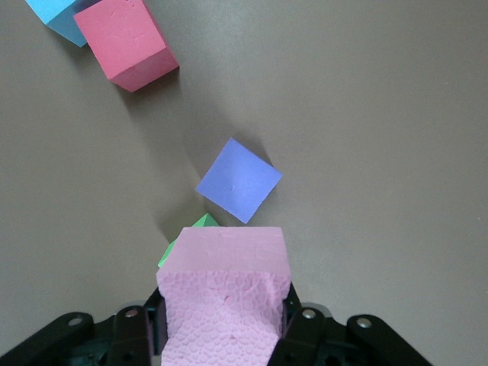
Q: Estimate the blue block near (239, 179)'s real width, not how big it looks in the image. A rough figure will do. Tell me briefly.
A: The blue block near (239, 179) is roughly 0.06 meters across.
